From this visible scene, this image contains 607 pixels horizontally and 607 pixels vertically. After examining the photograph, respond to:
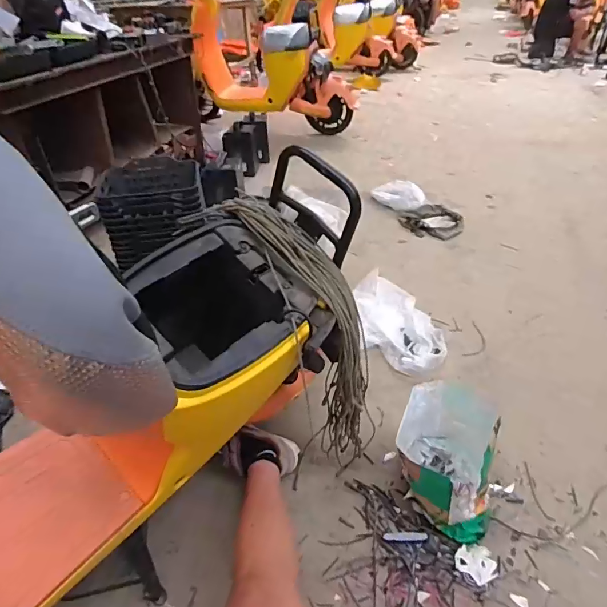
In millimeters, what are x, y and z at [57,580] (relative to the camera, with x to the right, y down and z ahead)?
(-386, 436, 670)

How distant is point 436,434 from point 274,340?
2.098 feet

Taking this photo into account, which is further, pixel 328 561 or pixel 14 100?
pixel 14 100

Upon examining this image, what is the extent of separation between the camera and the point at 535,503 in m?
0.97

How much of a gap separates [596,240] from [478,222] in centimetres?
50.8

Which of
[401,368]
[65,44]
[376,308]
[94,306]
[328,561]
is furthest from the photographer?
[65,44]

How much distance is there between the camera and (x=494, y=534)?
91.9 cm

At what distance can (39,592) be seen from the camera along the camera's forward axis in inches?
25.72

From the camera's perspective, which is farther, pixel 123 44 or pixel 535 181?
pixel 535 181

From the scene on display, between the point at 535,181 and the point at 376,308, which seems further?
the point at 535,181

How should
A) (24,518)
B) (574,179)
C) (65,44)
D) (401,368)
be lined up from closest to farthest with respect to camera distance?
(24,518)
(401,368)
(65,44)
(574,179)

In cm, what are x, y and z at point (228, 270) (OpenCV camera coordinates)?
(-13.7, -6.0, 78.4)

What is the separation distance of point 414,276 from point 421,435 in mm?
776

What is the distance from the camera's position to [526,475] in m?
1.02

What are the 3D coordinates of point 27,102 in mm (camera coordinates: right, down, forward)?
(-999, -730, 1551)

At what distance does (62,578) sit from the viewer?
0.67m

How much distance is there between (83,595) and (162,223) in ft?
3.22

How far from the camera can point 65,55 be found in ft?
5.39

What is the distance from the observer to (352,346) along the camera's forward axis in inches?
29.15

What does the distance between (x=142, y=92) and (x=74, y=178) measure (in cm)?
59.1

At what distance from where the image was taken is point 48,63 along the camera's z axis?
158.7 centimetres

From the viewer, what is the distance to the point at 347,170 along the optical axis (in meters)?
2.72

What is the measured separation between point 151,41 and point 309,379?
1.95 metres
